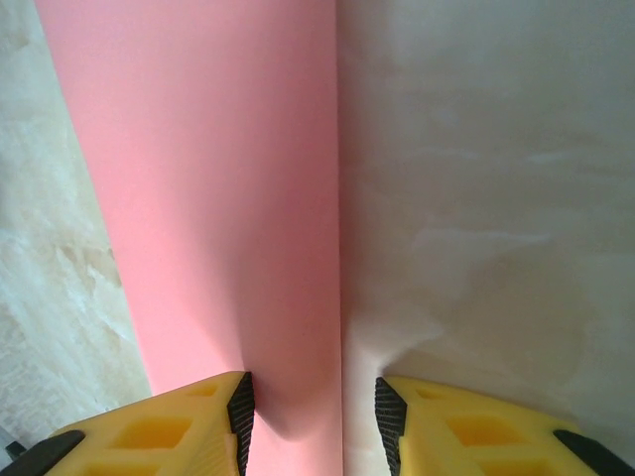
Which object has the greater depth, the point at (485,229) or the point at (84,272)?
point at (84,272)
How far does the point at (590,318) lie from the point of view of this shot, in millimeters? Just the number.
61
Between the point at (485,229) and the point at (556,387), how far is it, in millimeters? Just the number.
32
Please estimate how far the point at (84,272) lies from the point at (590,318). I need it in millimeters. Just the number.
163
What's the distance to the point at (422,305) from the camera position, in millimeters? Just the number.
76
Checking: how far is the point at (568,335) from my camera right now, in millimeters? Just the number.
64
